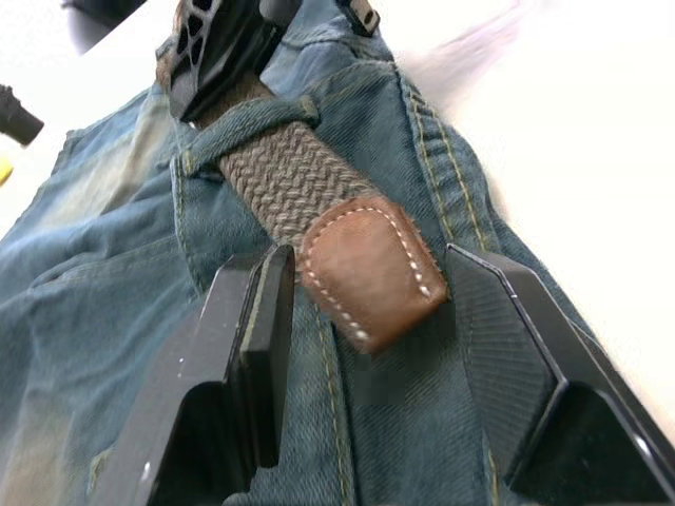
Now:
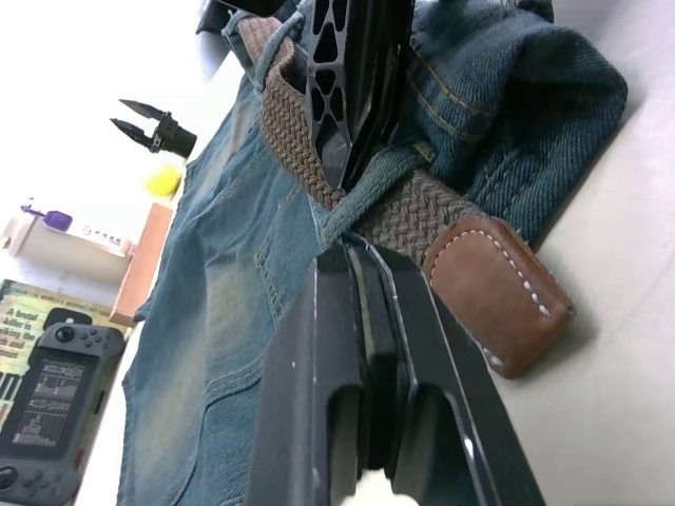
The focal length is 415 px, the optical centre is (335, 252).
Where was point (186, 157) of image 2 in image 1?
[24, 144]
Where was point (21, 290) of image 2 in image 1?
out of view
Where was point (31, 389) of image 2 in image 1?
out of view
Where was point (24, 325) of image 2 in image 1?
out of view
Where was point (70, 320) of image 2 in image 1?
out of view
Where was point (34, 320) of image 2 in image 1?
out of view
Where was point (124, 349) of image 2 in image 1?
out of view
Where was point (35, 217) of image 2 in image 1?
out of view
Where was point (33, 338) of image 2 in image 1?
out of view
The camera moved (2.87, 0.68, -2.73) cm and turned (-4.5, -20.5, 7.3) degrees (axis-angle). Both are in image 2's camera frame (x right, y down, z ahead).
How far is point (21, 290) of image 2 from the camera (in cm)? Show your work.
Same point in image 1: out of view, so can't triangulate
Estimated depth ≈ 55.1 cm
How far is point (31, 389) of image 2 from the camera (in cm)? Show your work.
Same point in image 1: out of view, so can't triangulate
Estimated depth ≈ 48.5 cm
